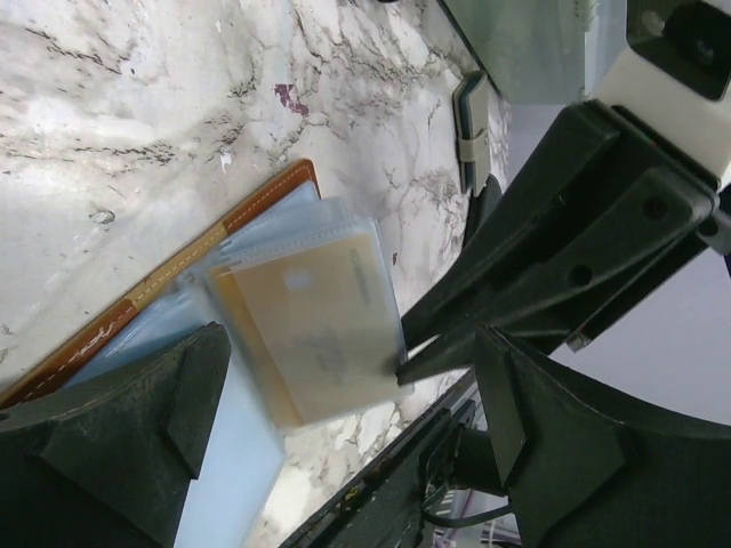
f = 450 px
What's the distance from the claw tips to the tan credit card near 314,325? 0.022 metres
